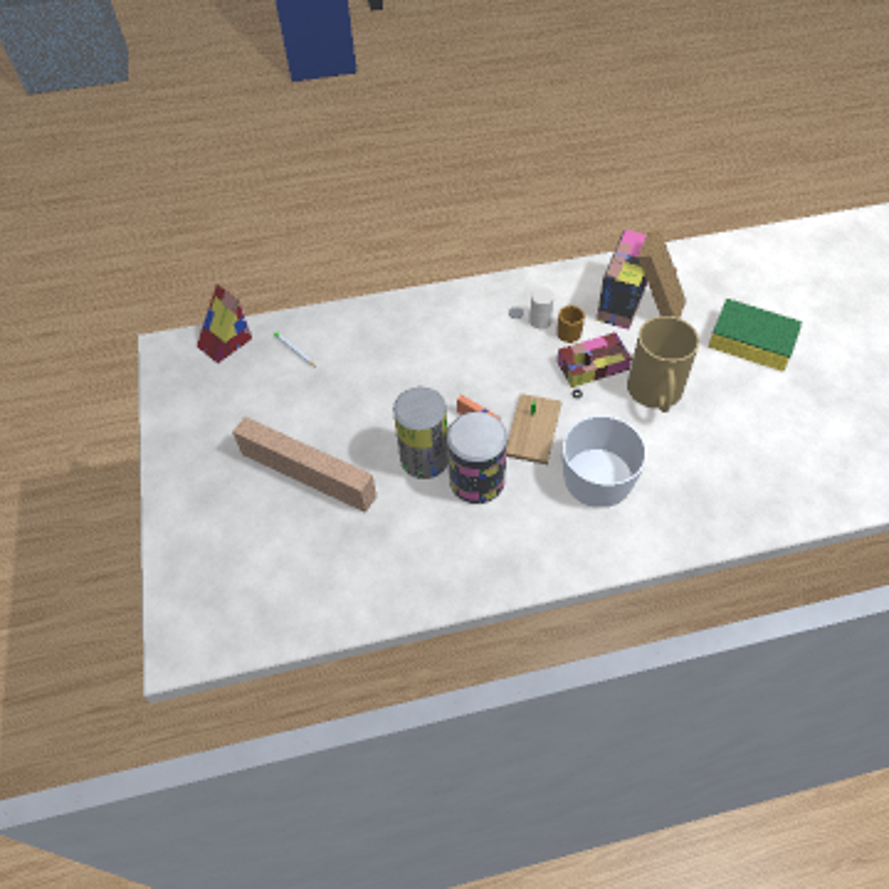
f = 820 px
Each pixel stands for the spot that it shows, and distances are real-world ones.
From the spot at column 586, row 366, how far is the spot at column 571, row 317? about 4.1 inches
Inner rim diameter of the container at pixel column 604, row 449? about 4.0 inches
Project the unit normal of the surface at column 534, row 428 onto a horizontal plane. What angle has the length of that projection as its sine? about 0°
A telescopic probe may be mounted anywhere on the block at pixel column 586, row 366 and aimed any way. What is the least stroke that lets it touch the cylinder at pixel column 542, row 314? about 2.6 inches
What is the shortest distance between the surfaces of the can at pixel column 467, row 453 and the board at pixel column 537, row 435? about 0.7 inches
